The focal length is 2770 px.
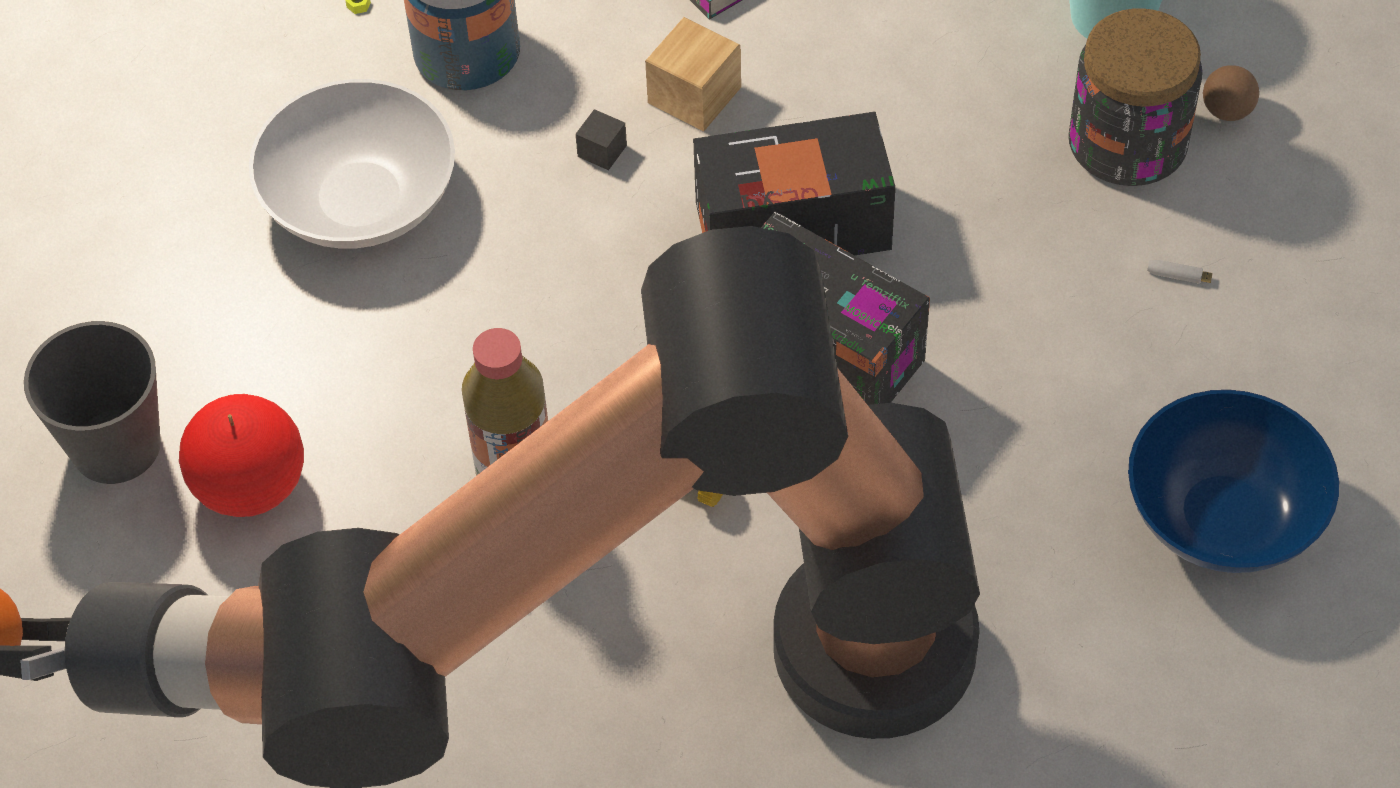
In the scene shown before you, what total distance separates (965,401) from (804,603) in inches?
8.24

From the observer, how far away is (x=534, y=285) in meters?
1.92

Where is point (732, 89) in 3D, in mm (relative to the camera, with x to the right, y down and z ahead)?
(24, -221, 2004)

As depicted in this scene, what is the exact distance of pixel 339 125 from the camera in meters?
1.99

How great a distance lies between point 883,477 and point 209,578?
499mm

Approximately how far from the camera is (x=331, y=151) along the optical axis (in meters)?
1.98

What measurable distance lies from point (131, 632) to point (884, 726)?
1.544 ft

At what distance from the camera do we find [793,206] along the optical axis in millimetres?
1872

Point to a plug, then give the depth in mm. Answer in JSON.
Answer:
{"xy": [1179, 271], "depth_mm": 1908}

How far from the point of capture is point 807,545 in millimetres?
1609

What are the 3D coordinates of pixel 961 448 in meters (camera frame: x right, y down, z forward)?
(0.174, 0.036, 1.842)

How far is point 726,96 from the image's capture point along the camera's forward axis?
78.75 inches

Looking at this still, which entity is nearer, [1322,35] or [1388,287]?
[1388,287]

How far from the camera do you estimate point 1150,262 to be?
6.279 feet

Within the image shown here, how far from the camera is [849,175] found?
6.161ft

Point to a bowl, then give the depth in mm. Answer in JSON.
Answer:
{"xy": [1233, 480], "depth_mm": 1819}

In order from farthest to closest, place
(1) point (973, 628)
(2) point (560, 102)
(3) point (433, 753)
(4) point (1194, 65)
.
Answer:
(2) point (560, 102)
(4) point (1194, 65)
(1) point (973, 628)
(3) point (433, 753)

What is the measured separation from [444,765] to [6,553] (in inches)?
13.17
